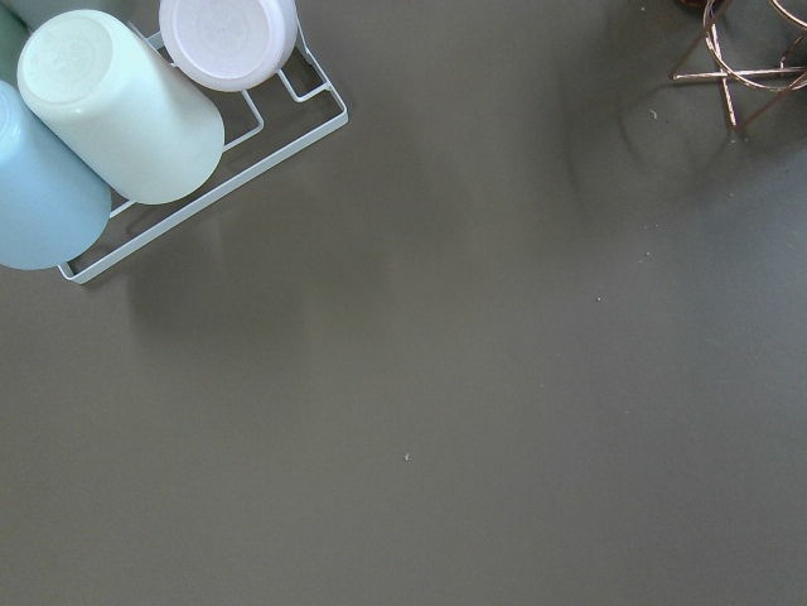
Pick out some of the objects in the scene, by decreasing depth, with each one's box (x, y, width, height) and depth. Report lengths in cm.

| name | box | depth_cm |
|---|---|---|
| light blue cup | [0, 82, 111, 187] | 29.1 |
| white plastic cup | [159, 0, 139, 92] | 27.6 |
| white plastic cup | [18, 10, 206, 195] | 27.4 |

